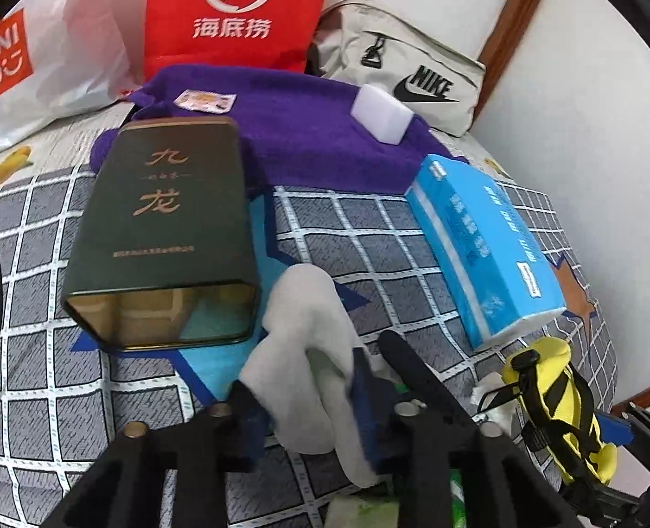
Is the dark green tin at column 164, row 240 farther from the camera than the surface at column 500, row 143, or is it the other way around?

Out of the dark green tin at column 164, row 240 and the surface at column 500, row 143, the one further from the camera is the surface at column 500, row 143.

quick check: the surface at column 353, row 315 or the crumpled white cloth at column 303, row 328 closer to cam?

Comparing the surface at column 353, row 315 and the crumpled white cloth at column 303, row 328, the smaller distance from the camera belongs to the crumpled white cloth at column 303, row 328.

Camera distance of the surface at column 234, row 286 (cm)? Round it.

The distance from the camera to the surface at column 234, row 286 is 9 centimetres.

Is the surface at column 119, row 167 nearer to the camera than the surface at column 370, row 249, or the other way round?

Comparing how far the surface at column 370, row 249 and the surface at column 119, row 167 are from the camera, the nearer is the surface at column 119, row 167.

Give me the depth of the surface at column 265, row 40. Answer in cm. Round it.

The range from the camera to the surface at column 265, row 40 is 28 centimetres.

The dark green tin at column 164, row 240 is how far from the surface at column 370, row 491 (cm)? Round it.

Measured point to point, the surface at column 370, row 491 and the dark green tin at column 164, row 240 are 14 centimetres apart.

